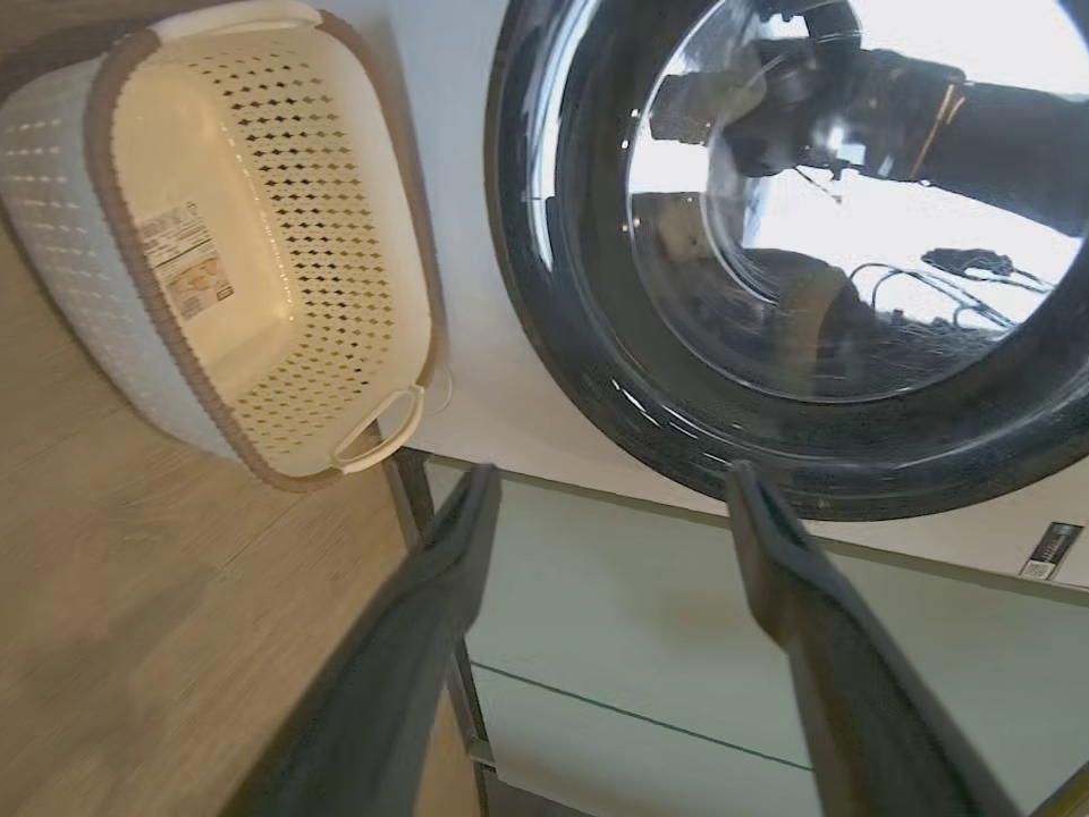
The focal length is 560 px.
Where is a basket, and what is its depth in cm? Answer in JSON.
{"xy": [200, 185], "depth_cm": 42.8}
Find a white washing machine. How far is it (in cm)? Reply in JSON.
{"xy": [901, 247], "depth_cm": 39.7}
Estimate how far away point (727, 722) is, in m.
0.728
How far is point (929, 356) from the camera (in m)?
0.417
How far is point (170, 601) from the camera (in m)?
0.463
